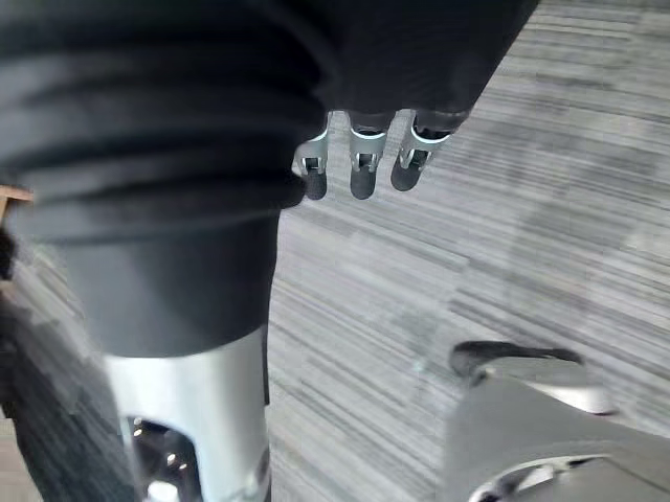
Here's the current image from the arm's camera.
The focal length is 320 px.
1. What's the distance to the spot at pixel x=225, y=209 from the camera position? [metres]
0.054 metres
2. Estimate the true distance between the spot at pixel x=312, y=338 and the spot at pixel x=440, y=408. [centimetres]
28.3 centimetres
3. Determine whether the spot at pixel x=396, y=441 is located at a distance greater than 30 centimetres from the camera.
yep
